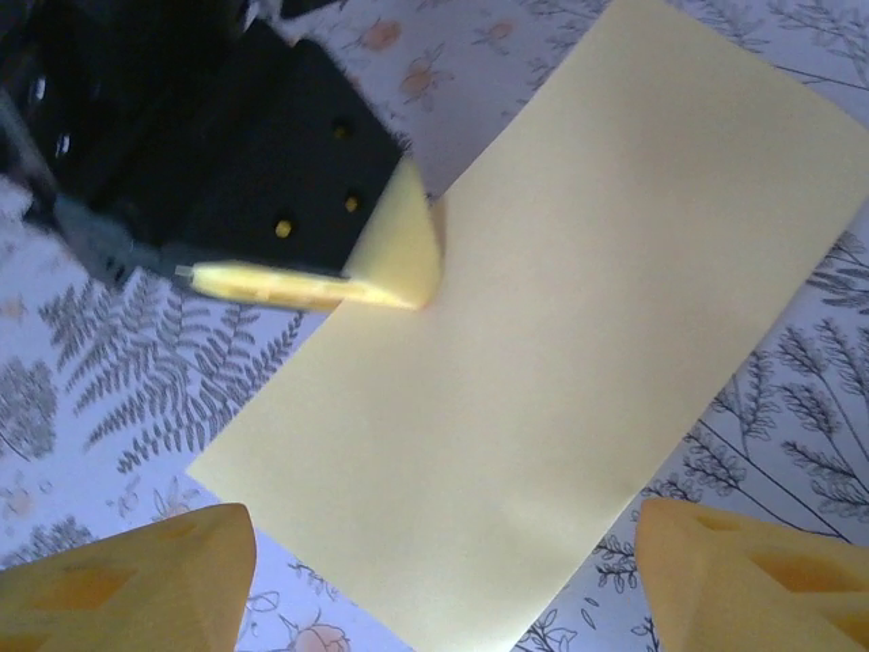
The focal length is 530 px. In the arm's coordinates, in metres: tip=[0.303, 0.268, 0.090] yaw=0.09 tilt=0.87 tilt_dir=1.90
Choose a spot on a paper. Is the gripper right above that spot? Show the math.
Paper: pixel (441, 455)
Where the gripper would land: (506, 534)
Offset right in the image: about -0.018 m
Offset up in the image: about 0.023 m
Image right, in the arm's axes = (cos(yaw), sin(yaw)) = (cos(0.09), sin(0.09)) = (0.996, 0.090)
Image up, in the arm's axes = (-sin(yaw), cos(yaw)) = (-0.090, 0.996)
Move = offset right * image right + offset up * image up = -0.018 * (0.996, 0.090) + 0.023 * (-0.090, 0.996) = (-0.020, 0.021) m
Target = tip + move = (0.303, 0.268) + (-0.020, 0.021) = (0.283, 0.289) m
Distance to move = sqrt((-0.020)^2 + 0.021^2) = 0.029 m
Lined up (within 0.02 m)? 0.029 >= 0.02, so no
